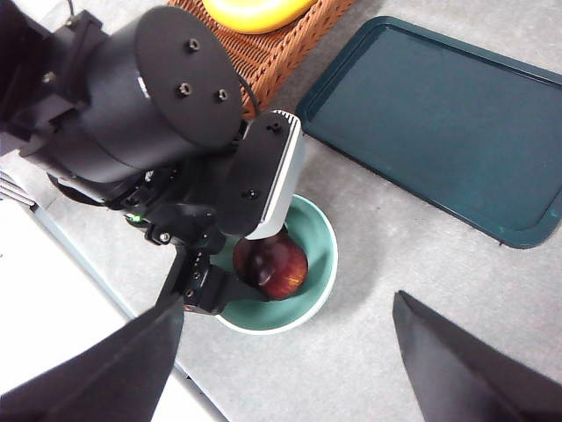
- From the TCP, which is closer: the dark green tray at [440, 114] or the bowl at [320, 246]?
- the bowl
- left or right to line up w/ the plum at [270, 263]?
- left
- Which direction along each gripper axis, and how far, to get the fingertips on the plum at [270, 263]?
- left by 0.015 m; down by 0.082 m; forward by 0.175 m
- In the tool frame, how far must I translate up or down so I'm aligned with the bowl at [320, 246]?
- down by 0.078 m
